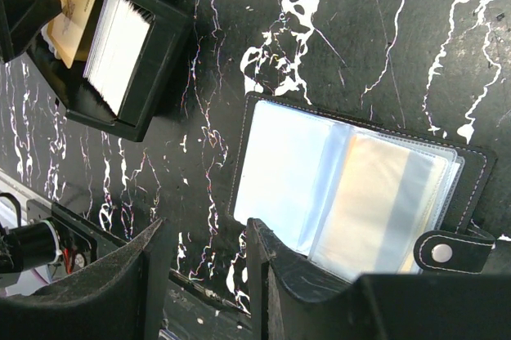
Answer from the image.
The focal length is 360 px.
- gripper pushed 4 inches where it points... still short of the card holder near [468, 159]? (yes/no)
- No.
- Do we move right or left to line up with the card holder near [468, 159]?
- Right.
